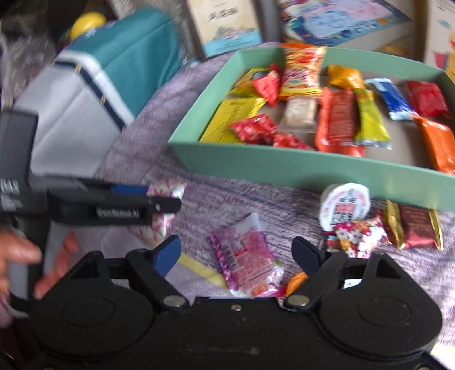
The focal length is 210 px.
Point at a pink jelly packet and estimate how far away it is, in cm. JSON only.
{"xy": [247, 256], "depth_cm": 17.9}
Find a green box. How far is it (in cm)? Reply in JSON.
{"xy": [255, 163], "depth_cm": 19.7}
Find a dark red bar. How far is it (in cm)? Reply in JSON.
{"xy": [415, 227], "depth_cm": 13.8}
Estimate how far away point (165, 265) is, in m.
0.104
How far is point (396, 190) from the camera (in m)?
0.150
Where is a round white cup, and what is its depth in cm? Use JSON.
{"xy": [344, 205], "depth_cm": 15.9}
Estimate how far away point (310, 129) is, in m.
0.225
